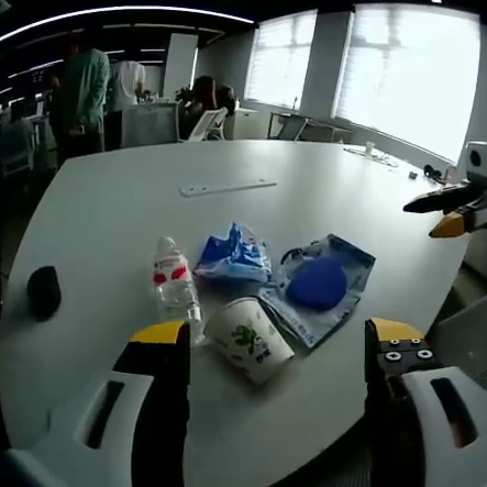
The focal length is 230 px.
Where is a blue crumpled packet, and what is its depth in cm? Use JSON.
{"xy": [234, 255], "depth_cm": 30.8}
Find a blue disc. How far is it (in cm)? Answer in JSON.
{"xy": [317, 284], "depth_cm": 33.6}
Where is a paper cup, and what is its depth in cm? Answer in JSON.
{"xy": [250, 338], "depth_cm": 20.5}
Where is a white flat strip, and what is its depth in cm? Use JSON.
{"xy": [228, 187], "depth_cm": 63.9}
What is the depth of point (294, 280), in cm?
33.2
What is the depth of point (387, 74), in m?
2.101
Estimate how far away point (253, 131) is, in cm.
350.7
